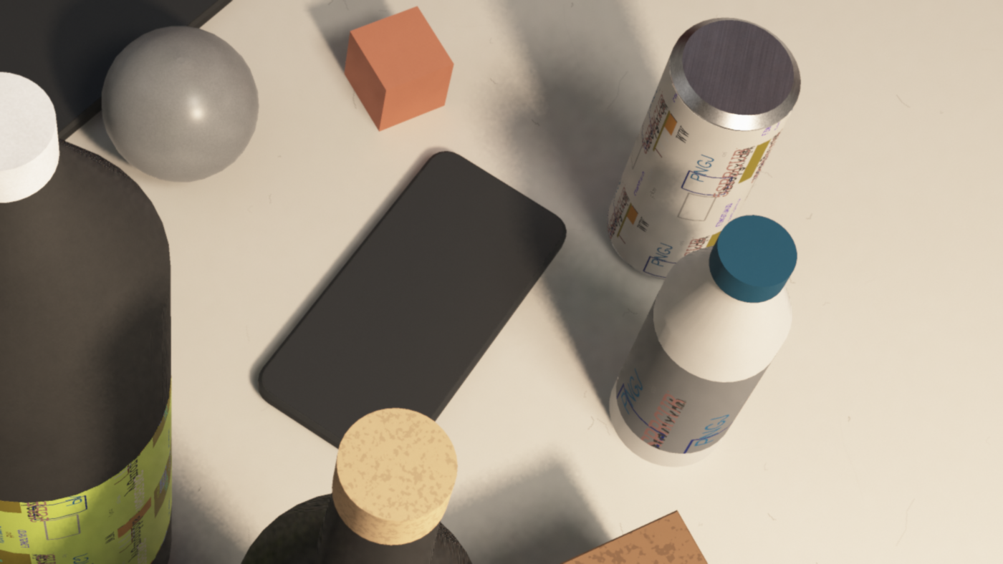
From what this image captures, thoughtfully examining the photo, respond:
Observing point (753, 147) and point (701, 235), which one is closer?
point (753, 147)

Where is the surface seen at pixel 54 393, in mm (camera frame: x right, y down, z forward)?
(-126, 31, 544)

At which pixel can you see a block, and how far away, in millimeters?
[397, 68], 852 millimeters

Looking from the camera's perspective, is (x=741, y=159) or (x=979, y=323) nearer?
(x=741, y=159)

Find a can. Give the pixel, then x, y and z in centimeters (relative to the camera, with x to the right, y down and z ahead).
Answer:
[702, 142], at (7.9, -5.5, 75.9)

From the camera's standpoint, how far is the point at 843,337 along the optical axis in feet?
2.827

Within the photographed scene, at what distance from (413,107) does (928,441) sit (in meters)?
0.273

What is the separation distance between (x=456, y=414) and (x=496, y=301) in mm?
54

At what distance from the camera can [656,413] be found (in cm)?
78.2

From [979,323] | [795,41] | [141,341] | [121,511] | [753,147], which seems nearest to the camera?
[141,341]

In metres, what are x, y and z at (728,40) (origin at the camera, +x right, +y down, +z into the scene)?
(0.090, -0.095, 0.761)

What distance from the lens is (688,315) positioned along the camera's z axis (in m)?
0.726

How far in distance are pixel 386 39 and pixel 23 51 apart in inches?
6.36

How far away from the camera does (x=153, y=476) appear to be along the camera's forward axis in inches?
25.79

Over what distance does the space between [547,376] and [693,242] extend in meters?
0.085

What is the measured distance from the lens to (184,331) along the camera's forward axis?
81.5 centimetres

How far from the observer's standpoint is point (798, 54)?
3.056 feet

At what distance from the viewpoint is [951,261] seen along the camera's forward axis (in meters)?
0.889

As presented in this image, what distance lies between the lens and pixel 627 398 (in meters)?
0.798
